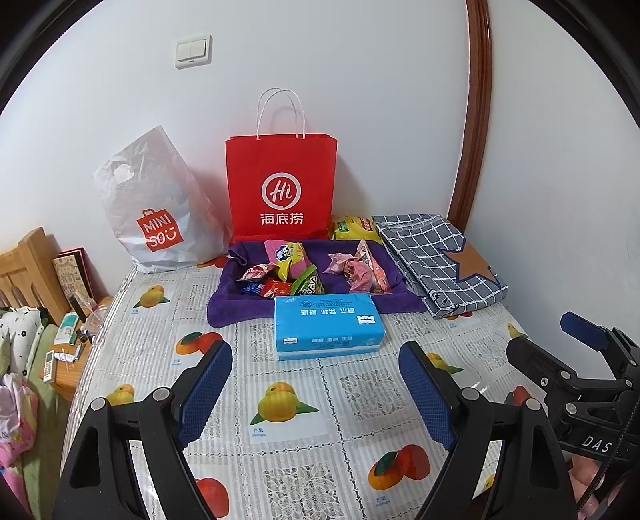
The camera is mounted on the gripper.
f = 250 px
Q1. So which is further, the red paper bag located at (279, 187) or the yellow snack bag located at (354, 228)?
A1. The yellow snack bag

Q2. So which is further, the blue tissue pack located at (328, 326) or the purple towel located at (239, 312)?
A2. The purple towel

Q3. So which is further, the white Miniso plastic bag located at (156, 208) or the folded checked cloth located at (435, 263)?
A3. The folded checked cloth

Q4. So which is further, the point at (313, 317) or the point at (401, 117)?
A4. The point at (401, 117)

Q5. So which is further, the point at (213, 125) or the point at (217, 191)?
A5. The point at (217, 191)

Q6. So which is further, the point at (228, 385) or the point at (414, 454)?
A6. The point at (228, 385)

Q7. What is the distance between the camera and the point at (499, 235)?
A7. About 0.576 m

Q8. How far does the yellow snack bag located at (354, 228) sit from the blue tissue pack located at (328, 326)?
A8. About 0.354 m

